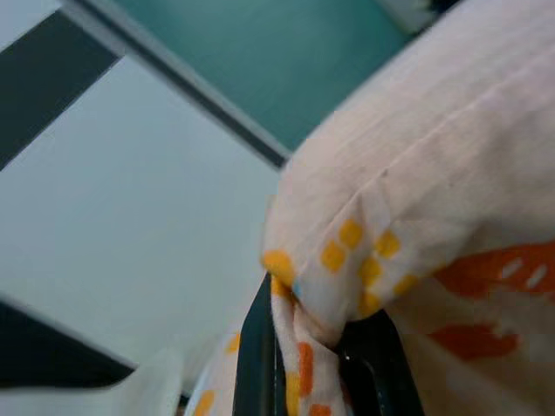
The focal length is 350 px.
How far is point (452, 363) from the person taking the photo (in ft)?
0.345

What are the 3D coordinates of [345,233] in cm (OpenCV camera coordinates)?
(1.3, 0.5, 6.6)

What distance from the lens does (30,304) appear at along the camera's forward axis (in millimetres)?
897

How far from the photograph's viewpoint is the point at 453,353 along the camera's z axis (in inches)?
4.14

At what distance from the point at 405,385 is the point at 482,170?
42 millimetres

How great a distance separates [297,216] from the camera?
0.073 m

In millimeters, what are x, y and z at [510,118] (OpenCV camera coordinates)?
(45, -17, 67)

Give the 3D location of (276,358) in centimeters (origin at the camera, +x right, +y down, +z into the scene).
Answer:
(0.0, 2.7, 6.5)

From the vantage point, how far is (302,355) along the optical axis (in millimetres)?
64

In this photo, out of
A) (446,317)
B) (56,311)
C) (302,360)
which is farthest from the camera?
(56,311)

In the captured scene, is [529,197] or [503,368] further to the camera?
[503,368]

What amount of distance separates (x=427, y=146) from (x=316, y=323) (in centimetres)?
4.0

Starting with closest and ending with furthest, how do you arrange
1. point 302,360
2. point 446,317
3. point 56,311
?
point 302,360 → point 446,317 → point 56,311

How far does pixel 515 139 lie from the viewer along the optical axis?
6.7 centimetres

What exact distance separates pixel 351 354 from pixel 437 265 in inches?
0.92

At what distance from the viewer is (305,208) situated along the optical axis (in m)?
0.073

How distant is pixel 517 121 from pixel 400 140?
0.022 metres

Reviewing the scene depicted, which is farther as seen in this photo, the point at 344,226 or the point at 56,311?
the point at 56,311

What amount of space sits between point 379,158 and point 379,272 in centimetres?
2.2

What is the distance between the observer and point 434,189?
6.6 centimetres

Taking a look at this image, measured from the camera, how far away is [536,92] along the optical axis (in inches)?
2.71

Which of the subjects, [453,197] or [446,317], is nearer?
[453,197]

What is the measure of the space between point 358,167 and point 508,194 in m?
0.029
